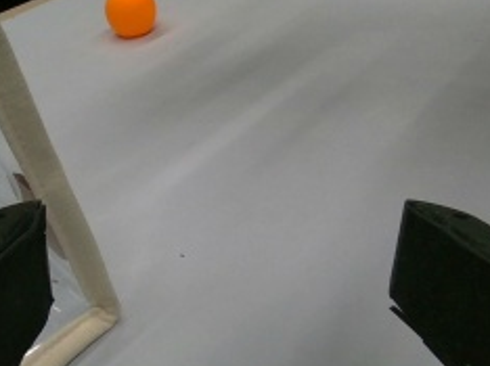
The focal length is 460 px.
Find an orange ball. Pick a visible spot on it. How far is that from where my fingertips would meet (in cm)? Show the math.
Where the fingertips would meet: pixel (231, 234), depth ≈ 11.2 cm
Orange ball: pixel (130, 9), depth ≈ 34.3 cm
Ahead = object depth − fingertip depth = 34.3 − 11.2 = 23.1 cm
Right of the fingertips ≈ -5.5 cm
Down from the fingertips ≈ -16.7 cm
Total distance = √(ahead² + right² + down²) = √(23.1² + (-5.5)² + (-16.7)²) = 29.0 cm
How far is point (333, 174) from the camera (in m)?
0.215
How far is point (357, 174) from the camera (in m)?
0.213
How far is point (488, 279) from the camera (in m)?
0.072
